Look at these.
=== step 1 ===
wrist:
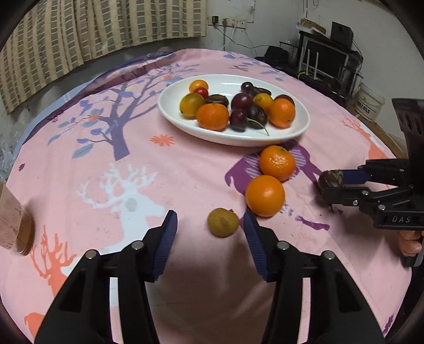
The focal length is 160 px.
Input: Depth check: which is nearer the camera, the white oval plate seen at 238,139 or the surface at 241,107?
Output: white oval plate seen at 238,139
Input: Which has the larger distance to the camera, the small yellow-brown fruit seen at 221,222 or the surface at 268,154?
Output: surface at 268,154
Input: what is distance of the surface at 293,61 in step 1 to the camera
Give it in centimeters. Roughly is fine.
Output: 102
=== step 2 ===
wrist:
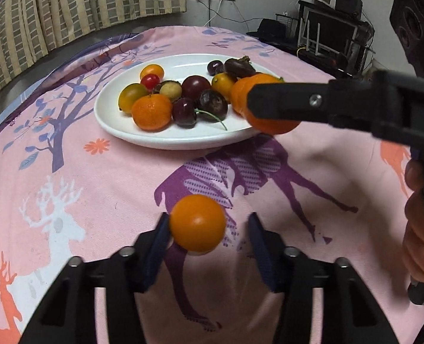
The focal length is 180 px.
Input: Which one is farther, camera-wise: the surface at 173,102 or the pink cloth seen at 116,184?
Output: surface at 173,102
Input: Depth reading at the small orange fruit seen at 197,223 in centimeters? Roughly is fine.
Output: 10
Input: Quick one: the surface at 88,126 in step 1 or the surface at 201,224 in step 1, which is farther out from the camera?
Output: surface at 88,126 in step 1
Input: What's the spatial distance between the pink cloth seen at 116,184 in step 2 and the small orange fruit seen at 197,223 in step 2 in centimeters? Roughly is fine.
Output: 9
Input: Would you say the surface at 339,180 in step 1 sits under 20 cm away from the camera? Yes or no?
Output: Yes.
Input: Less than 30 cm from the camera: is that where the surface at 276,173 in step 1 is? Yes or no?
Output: Yes.
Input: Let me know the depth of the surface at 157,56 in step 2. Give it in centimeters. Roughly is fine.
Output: 36
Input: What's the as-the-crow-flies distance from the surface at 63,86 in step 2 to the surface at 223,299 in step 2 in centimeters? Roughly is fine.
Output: 51
